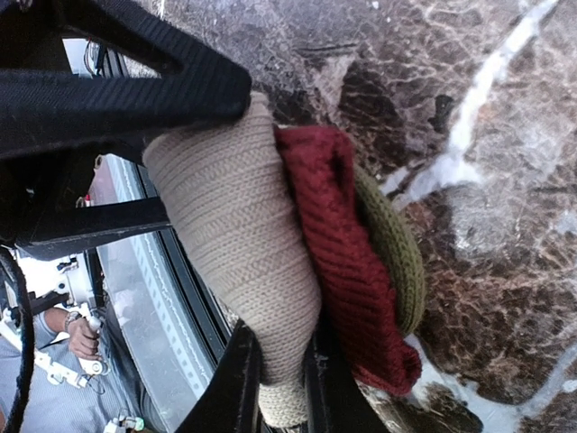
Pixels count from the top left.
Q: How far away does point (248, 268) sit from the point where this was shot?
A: Roughly 6.6 cm.
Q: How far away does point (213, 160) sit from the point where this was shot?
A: Roughly 6.5 cm.
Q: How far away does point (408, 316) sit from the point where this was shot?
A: Roughly 6.8 cm.
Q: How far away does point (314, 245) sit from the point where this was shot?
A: Roughly 7.1 cm.
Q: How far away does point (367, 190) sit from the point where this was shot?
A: Roughly 7.1 cm.
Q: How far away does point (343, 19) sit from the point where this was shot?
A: Roughly 7.1 cm.
